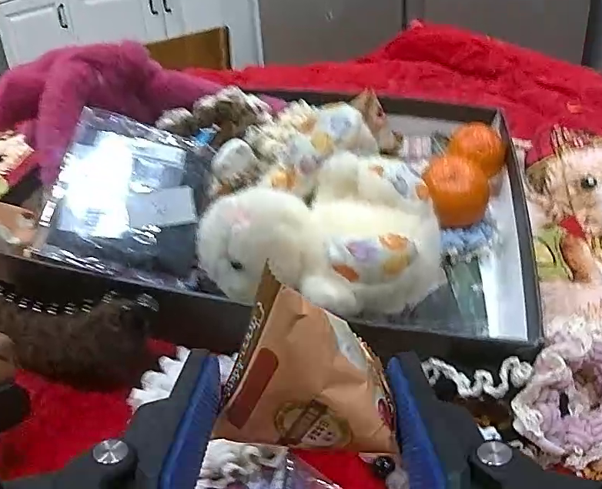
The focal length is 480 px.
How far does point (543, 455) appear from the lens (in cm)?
15.6

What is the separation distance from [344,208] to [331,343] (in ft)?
0.320

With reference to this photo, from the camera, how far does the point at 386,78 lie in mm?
435

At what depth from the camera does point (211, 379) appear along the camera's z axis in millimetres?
107

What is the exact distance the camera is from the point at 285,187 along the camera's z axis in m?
0.220

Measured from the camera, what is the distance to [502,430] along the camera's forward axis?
15.9 cm

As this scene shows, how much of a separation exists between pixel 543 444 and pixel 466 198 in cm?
13.0

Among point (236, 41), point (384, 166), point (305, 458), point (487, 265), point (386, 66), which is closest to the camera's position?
point (305, 458)

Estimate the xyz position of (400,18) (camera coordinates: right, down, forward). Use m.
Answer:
(0.257, -0.581, 1.100)

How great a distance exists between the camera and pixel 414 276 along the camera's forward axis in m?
0.176

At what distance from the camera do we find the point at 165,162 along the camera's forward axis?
222 mm

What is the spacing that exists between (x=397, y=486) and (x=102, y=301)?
0.139 meters

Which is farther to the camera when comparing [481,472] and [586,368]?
[586,368]

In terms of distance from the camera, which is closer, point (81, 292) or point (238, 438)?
point (238, 438)

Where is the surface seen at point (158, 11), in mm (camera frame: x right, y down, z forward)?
(-532, -870, 1560)

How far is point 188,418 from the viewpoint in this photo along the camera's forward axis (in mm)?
88

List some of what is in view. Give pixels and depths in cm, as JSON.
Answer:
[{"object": "white plush rabbit", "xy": [310, 250], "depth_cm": 18.7}, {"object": "silver-grey plastic-wrapped package", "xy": [126, 196], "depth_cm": 20.9}, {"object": "magenta plush toy", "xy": [78, 88], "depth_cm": 22.2}]

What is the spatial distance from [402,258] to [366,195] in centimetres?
3.4
